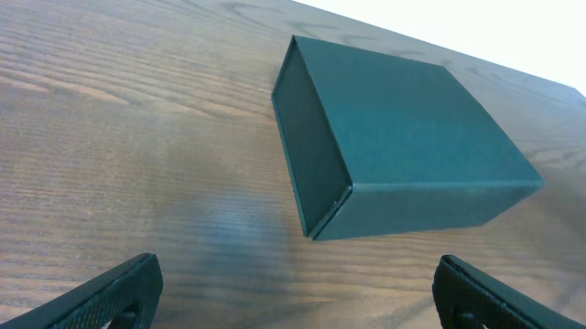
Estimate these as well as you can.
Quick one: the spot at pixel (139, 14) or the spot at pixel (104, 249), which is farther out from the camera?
Out of the spot at pixel (104, 249) and the spot at pixel (139, 14), the one further from the camera is the spot at pixel (139, 14).
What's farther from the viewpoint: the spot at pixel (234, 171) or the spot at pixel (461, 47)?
Checking the spot at pixel (234, 171) against the spot at pixel (461, 47), the farther from the camera turns out to be the spot at pixel (461, 47).
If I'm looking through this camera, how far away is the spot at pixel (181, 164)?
Seen from the camera, the spot at pixel (181, 164) lies at a depth of 256 mm.
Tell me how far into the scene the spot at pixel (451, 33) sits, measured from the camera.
The spot at pixel (451, 33) appears at a camera distance of 677 mm.
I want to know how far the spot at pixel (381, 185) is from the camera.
The distance between the lens and the spot at pixel (381, 185) is 200 mm.
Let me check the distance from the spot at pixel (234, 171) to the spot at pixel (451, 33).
The vector from the spot at pixel (234, 171) to the spot at pixel (451, 33) has a length of 658 mm.
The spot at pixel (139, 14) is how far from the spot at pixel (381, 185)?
The spot at pixel (139, 14) lies at a distance from the spot at pixel (381, 185) of about 369 mm.
